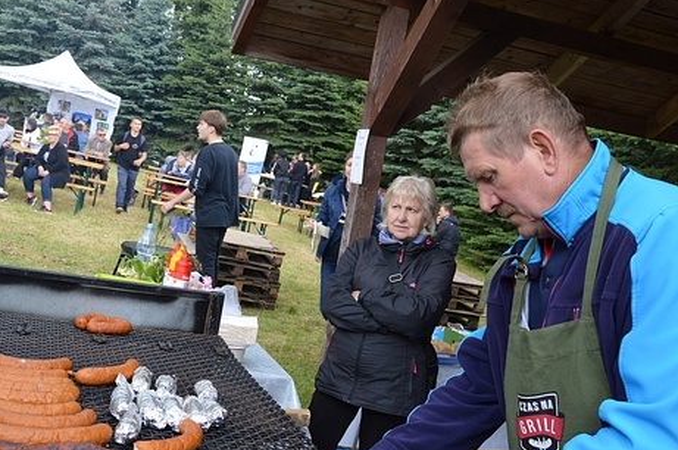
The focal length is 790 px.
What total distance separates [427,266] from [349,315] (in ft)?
1.75

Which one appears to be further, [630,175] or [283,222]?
[283,222]

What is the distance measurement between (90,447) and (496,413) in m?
1.20

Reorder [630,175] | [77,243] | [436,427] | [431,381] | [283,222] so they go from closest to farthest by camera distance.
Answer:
[630,175], [436,427], [431,381], [77,243], [283,222]

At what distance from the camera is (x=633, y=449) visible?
1642 mm

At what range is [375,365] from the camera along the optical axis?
4317mm

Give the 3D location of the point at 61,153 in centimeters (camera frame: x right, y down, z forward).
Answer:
(-549, -141, 1533)

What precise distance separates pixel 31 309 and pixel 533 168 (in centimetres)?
263

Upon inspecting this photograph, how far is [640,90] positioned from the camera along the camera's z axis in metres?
8.27

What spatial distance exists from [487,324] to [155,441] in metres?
1.07

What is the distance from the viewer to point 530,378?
1947 millimetres

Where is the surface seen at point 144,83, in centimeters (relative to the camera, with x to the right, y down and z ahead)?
(-892, -652, 3573)

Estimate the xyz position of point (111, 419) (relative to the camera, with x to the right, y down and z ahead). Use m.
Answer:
(-0.78, 0.67, 2.68)

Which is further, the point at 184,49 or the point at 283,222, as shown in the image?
the point at 184,49

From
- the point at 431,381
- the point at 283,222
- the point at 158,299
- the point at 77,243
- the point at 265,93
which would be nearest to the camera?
the point at 158,299

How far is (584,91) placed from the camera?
325 inches

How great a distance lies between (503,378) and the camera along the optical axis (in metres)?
2.17

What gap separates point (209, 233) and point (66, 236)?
5.32m

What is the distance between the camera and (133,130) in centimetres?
1605

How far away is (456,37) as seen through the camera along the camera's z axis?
734 cm

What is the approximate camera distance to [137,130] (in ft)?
51.8

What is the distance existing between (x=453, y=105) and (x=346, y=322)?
2399mm

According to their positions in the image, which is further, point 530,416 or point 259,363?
point 259,363
